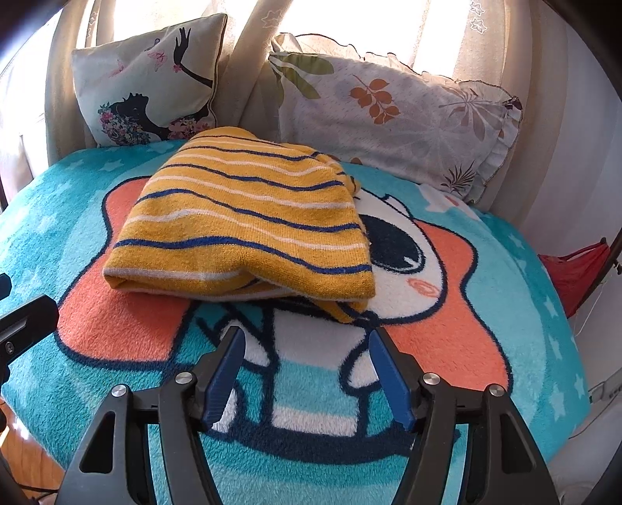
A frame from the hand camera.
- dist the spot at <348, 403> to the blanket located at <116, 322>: 178mm
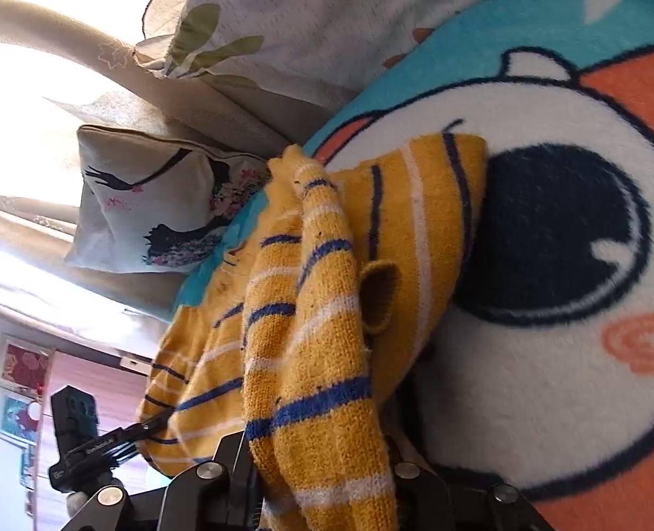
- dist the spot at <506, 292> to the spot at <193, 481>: 129mm
